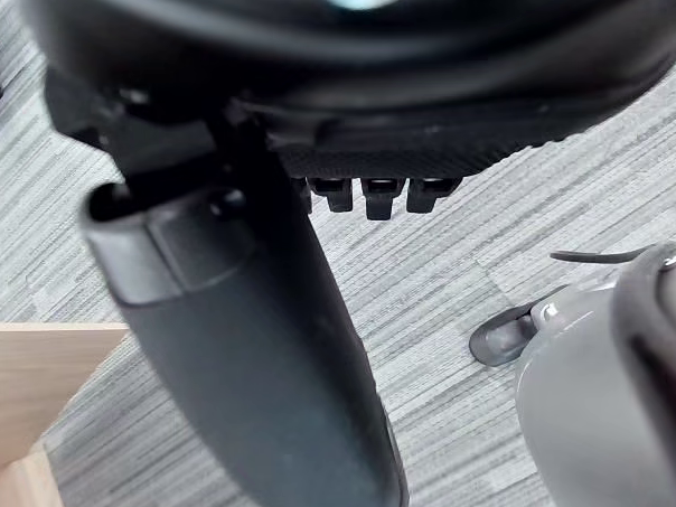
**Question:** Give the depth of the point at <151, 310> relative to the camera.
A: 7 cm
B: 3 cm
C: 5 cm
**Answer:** C: 5 cm

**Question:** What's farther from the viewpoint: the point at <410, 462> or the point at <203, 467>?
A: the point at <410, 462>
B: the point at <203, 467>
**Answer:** B: the point at <203, 467>

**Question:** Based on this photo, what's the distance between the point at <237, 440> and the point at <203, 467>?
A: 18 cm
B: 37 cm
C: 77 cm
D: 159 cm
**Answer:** C: 77 cm

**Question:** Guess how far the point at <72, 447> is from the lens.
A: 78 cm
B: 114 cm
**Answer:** A: 78 cm

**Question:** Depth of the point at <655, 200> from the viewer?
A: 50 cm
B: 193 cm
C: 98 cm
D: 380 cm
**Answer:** A: 50 cm

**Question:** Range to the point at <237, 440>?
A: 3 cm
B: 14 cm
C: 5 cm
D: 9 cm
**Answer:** C: 5 cm

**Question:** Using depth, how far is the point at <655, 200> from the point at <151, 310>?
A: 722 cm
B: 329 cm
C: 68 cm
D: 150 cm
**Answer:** C: 68 cm

